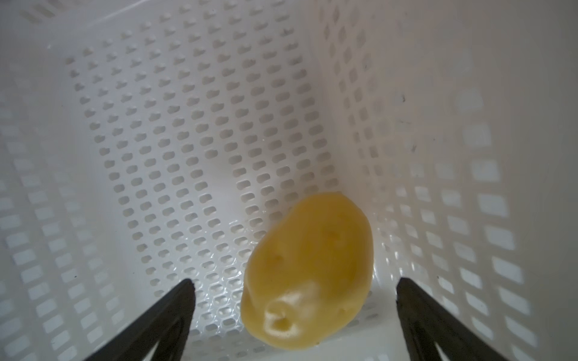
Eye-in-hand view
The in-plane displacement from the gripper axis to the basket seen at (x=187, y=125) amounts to 8 centimetres to the left and 5 centimetres up.
